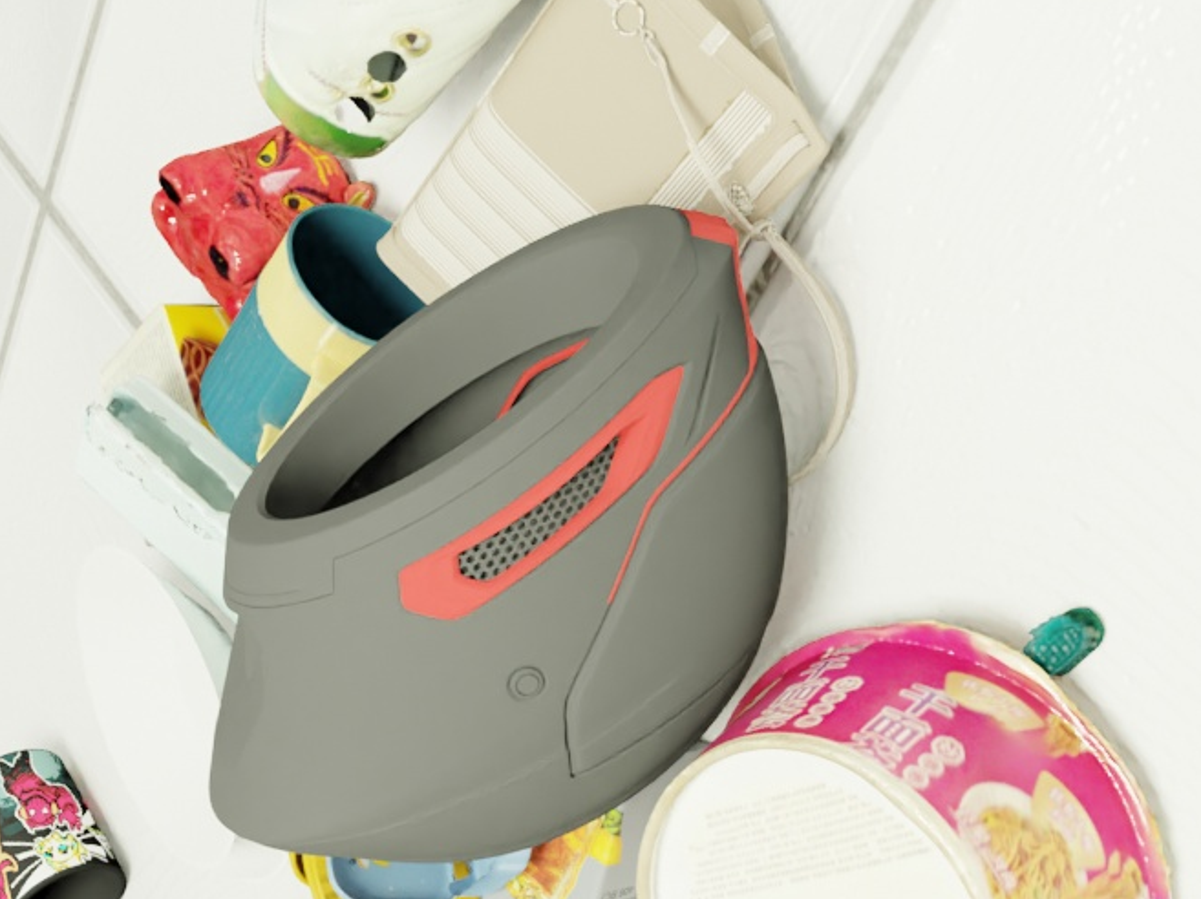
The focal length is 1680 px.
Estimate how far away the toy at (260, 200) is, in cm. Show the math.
Edge pixels: (184, 268), (329, 154)
True span: about 9.2 cm
Span in the image = sqrt((329 - 184)^2 + (268 - 154)^2) = 184 px
Distance = focal length * true span / span in the image = 1680 * 9.2 / 184 = 84.0 cm
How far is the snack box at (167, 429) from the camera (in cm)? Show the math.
Edge pixels: (167, 306), (216, 576)
True span: about 14.6 cm
Span in the image = sqrt((216 - 167)^2 + (576 - 306)^2) = 274 px
Distance = focal length * true span / span in the image = 1680 * 14.6 / 274 = 89.5 cm
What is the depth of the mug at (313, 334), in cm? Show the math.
Edge pixels: (200, 406), (389, 227)
True span: about 12.0 cm
Span in the image = sqrt((389 - 200)^2 + (406 - 227)^2) = 260 px
Distance = focal length * true span / span in the image = 1680 * 12.0 / 260 = 77.5 cm
